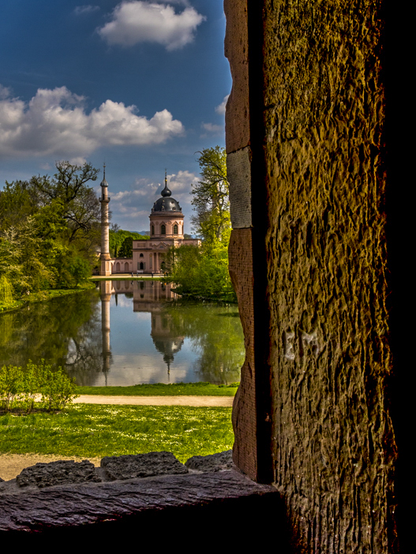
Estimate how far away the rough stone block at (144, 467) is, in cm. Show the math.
Endpoints: (102, 469), (180, 461)
Actual span ≈ 32.4 cm
Span in pixels = √((180 - 102)² + (469 - 461)²) = 78 px
Focal length ≈ 480 px
Distance = focal length × actual span / span in pixels = 480 × 32.4 / 78 = 199.4 cm
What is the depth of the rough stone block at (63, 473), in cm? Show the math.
Endpoints: (16, 477), (95, 469)
Actual span ≈ 31.7 cm
Span in pixels = √((95 - 16)² + (477 - 469)²) = 79 px
Distance = focal length × actual span / span in pixels = 480 × 31.7 / 79 = 192.6 cm
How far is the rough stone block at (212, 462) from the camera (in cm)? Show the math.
Endpoints: (186, 467), (232, 459)
Actual span ≈ 20.3 cm
Span in pixels = √((232 - 186)² + (467 - 459)²) = 47 px
Distance = focal length × actual span / span in pixels = 480 × 20.3 / 47 = 207.3 cm
